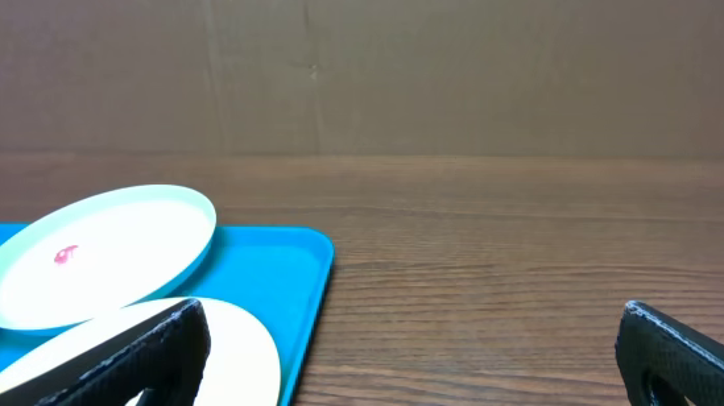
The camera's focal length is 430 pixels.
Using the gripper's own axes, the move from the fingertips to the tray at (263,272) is 14 centimeters left, 18 centimeters down and 24 centimeters forward.
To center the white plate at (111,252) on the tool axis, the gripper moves 29 centimeters left and 17 centimeters down.
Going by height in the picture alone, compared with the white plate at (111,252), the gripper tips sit lower.
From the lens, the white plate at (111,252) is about 41 centimeters away.
